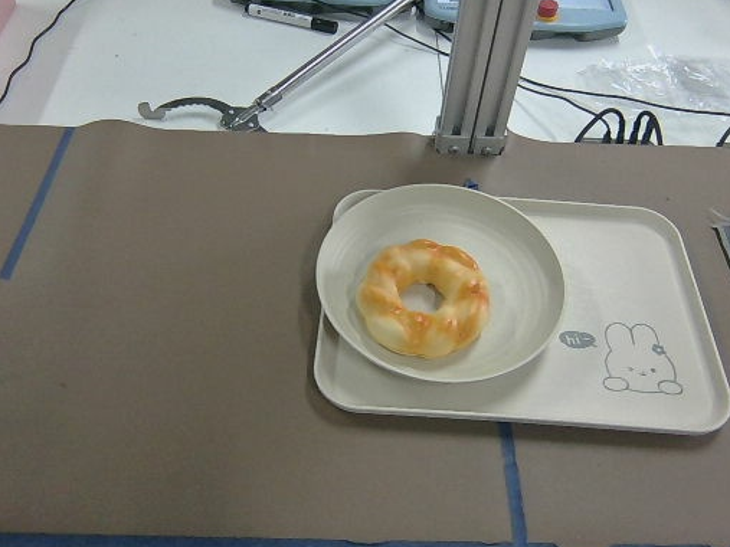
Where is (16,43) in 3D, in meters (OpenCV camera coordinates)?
(-0.486, -0.320, 0.930)

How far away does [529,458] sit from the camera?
46.7cm

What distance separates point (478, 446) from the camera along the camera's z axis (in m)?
0.471

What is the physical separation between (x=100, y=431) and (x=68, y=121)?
0.506m

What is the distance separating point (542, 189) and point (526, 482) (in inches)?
11.55

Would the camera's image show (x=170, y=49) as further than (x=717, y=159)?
Yes

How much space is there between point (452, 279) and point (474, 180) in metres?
0.154

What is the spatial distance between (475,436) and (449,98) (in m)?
0.305

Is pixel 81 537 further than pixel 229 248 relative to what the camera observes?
No

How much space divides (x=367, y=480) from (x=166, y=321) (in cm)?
20.2

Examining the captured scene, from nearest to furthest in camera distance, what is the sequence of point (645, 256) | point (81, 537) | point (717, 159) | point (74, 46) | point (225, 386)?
point (81, 537) → point (225, 386) → point (645, 256) → point (717, 159) → point (74, 46)

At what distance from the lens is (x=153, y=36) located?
953mm

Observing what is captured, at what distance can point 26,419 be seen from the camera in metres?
0.471

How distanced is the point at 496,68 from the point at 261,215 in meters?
0.244

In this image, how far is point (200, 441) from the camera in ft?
1.529

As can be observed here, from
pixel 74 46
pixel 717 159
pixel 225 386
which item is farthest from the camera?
pixel 74 46

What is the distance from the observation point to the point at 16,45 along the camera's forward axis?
36.53 inches

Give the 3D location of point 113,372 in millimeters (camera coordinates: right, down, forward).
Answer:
(-186, 73, 497)

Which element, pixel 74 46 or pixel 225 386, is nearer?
pixel 225 386

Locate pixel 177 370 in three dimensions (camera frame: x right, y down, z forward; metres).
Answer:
(-0.139, 0.072, 0.500)

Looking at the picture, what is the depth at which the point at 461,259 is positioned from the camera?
0.533 meters

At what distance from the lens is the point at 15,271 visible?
0.553 meters

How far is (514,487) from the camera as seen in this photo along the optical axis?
454mm
